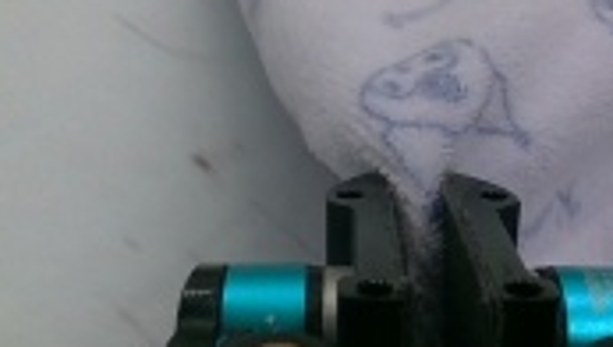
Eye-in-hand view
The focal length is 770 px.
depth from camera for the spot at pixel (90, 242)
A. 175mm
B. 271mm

A. 175mm

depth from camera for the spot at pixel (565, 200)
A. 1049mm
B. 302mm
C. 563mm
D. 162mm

D. 162mm

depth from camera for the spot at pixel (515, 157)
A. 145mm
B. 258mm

A. 145mm

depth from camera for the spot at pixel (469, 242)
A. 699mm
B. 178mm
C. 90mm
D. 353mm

C. 90mm

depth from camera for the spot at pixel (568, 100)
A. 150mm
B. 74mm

A. 150mm

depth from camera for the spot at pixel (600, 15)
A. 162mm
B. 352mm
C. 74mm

A. 162mm

